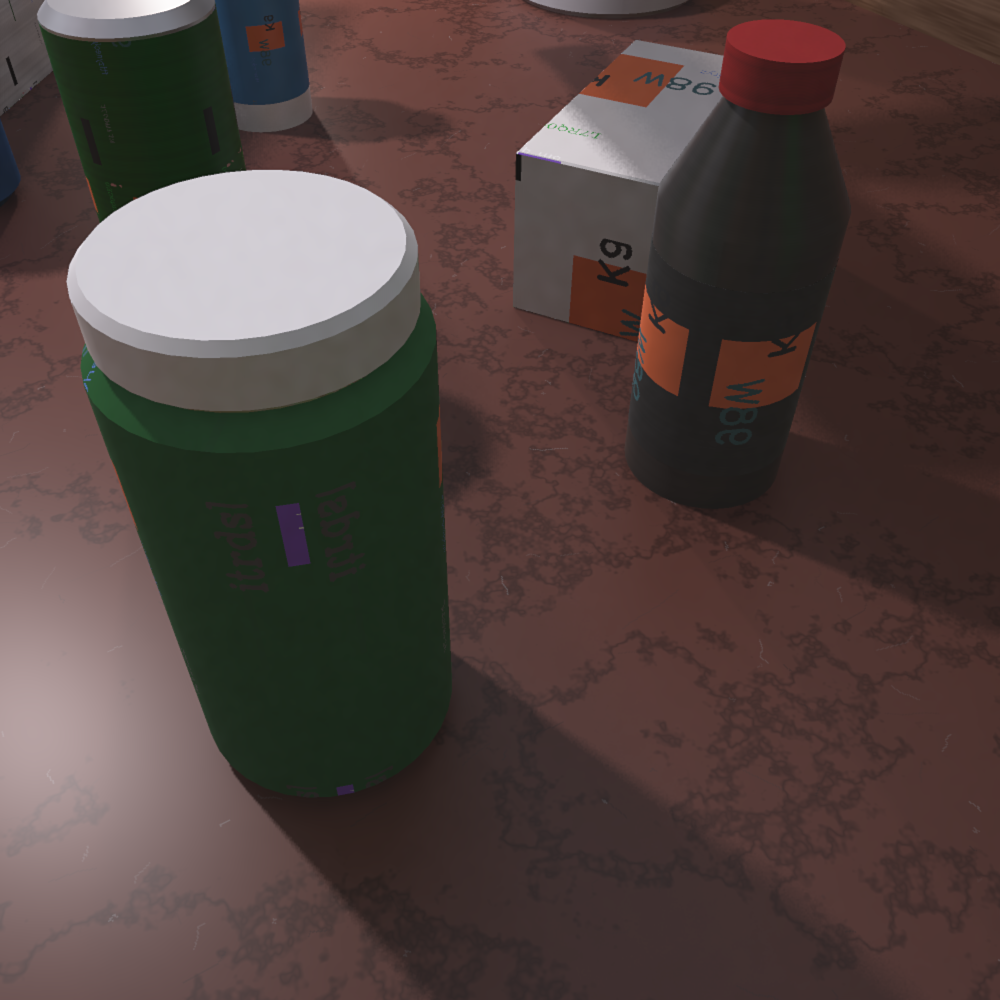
[INFO] the bottle near column 739, row 272 rearward offset from the point at column 375, row 281: 0.101m
[INFO] the jar near column 280, row 462 camera range: 0.171m
[INFO] distance between the jar near column 280, row 462 and the box near column 605, row 186: 0.234m
[INFO] the point at column 143, row 512 → the bottle near column 739, row 272 length: 0.170m
[INFO] viewer distance to the box near column 605, row 186: 0.363m
[INFO] the point at column 200, row 391 depth (from camera): 0.163m
[INFO] the point at column 880, row 335 depth from viewpoint: 0.408m
